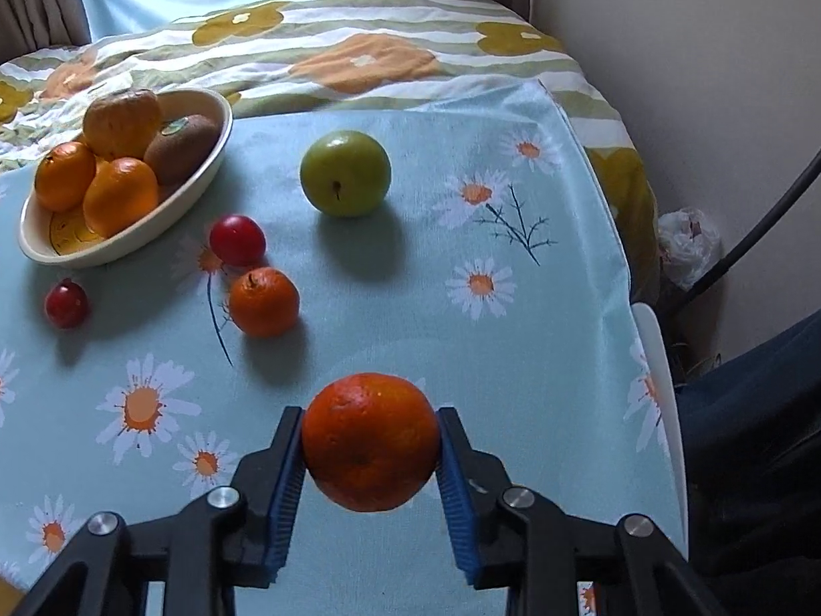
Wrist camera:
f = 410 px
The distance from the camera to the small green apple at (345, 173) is 22.2 centimeters.
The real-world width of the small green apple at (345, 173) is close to 5.4 centimeters.
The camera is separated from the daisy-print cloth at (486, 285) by 22.6 centimeters.
